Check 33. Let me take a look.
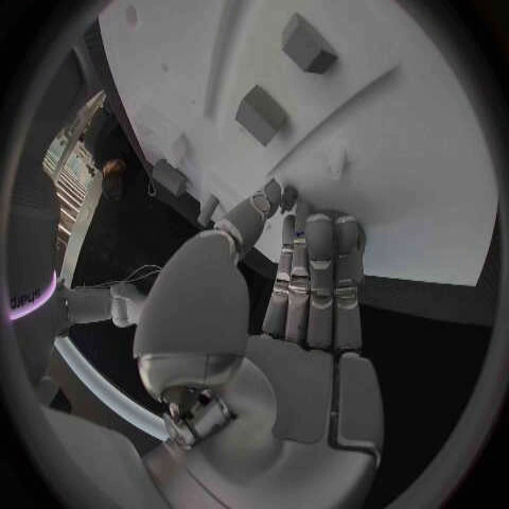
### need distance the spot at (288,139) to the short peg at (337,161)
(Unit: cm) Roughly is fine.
3 cm.

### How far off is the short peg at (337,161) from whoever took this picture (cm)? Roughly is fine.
7 cm.

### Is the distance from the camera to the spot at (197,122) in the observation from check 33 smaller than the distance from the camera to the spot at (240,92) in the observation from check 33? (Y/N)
N.

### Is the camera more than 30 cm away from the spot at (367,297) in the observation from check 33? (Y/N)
N.

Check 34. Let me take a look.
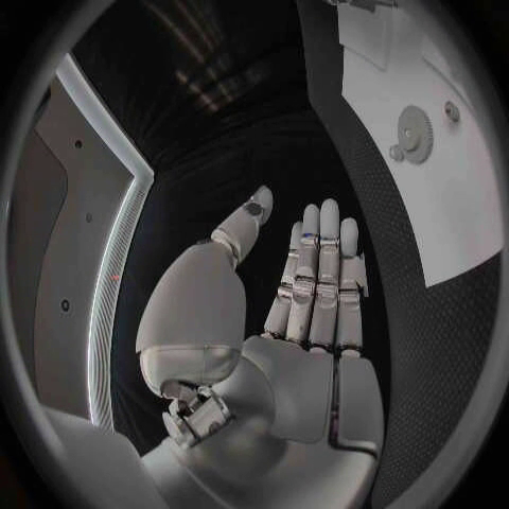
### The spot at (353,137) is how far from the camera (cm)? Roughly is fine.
24 cm.

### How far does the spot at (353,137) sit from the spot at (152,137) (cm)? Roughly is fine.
128 cm.

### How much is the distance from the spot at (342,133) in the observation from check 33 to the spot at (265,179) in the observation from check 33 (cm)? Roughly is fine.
8 cm.

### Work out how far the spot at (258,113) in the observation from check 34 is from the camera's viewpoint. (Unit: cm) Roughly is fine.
77 cm.

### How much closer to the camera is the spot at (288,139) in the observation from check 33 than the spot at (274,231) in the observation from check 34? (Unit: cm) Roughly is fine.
51 cm.

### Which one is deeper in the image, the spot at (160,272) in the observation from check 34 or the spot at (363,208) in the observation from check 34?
The spot at (160,272) in the observation from check 34.

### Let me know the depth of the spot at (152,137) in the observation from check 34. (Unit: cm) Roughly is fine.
79 cm.

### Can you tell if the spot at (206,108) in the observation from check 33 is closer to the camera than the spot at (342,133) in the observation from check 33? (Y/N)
N.

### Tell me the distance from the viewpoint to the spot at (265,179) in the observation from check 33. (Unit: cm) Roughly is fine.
13 cm.

